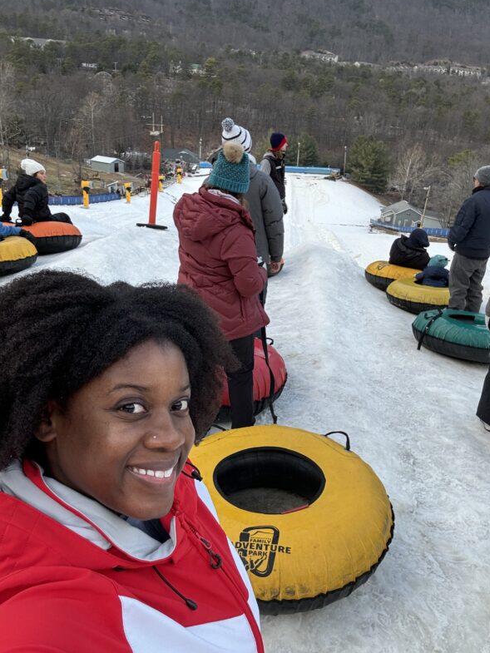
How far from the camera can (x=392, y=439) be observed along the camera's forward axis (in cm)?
427

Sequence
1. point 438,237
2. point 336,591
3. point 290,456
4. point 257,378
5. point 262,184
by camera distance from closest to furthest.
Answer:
1. point 336,591
2. point 290,456
3. point 257,378
4. point 262,184
5. point 438,237

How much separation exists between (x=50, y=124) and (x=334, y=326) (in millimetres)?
65577

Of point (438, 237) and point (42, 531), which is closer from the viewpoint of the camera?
point (42, 531)

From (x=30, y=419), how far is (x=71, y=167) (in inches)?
2203

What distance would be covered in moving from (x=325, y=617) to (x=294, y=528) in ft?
1.62

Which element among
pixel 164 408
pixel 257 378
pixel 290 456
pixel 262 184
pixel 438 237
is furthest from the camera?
pixel 438 237

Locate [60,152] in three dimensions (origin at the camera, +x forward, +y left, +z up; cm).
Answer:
(5994, 2169, 2045)

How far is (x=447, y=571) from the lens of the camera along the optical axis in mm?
2935

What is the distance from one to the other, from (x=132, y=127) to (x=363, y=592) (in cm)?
7135

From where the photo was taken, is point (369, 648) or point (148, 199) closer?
point (369, 648)

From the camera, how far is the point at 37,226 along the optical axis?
8069mm

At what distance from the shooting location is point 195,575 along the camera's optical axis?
1116 mm

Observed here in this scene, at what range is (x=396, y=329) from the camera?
6.82 meters

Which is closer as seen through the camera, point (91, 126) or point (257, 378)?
point (257, 378)

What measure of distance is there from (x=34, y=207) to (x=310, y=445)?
667cm

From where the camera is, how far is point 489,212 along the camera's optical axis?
5.73 m

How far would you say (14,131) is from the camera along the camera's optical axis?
54694 millimetres

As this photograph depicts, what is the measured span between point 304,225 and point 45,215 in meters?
15.7

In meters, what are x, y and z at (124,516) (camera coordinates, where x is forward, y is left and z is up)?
(1.12, 0.26, -0.41)

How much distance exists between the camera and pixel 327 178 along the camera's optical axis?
174 feet

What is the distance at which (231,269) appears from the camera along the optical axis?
10.4 feet

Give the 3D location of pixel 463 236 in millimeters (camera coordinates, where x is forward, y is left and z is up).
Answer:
(5899, -2556, 1050)
